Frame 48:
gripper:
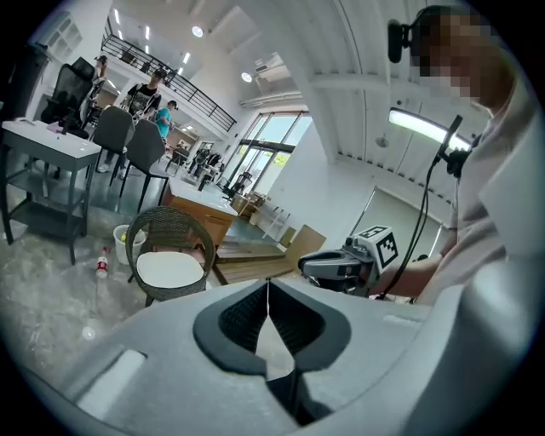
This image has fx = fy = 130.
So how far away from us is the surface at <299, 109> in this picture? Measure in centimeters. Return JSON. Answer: {"result_cm": 451}
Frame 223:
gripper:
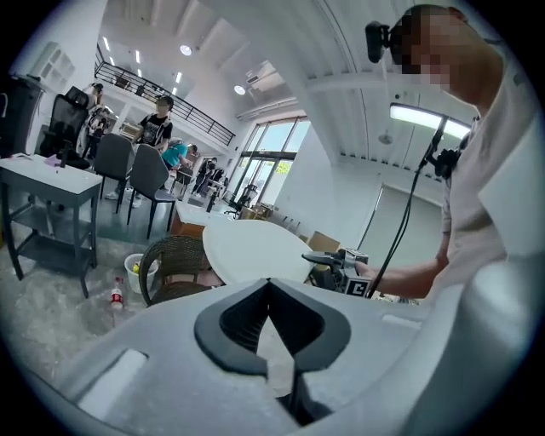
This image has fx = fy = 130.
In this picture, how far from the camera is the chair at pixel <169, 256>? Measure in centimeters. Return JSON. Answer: {"result_cm": 65}
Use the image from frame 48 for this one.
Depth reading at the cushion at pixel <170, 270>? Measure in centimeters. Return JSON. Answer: {"result_cm": 62}
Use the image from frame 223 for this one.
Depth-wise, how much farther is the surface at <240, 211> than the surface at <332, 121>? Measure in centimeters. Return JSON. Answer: {"result_cm": 186}
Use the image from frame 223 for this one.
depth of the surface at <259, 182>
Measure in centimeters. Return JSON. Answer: {"result_cm": 504}
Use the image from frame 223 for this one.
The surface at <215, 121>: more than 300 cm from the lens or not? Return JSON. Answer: {"result": true}
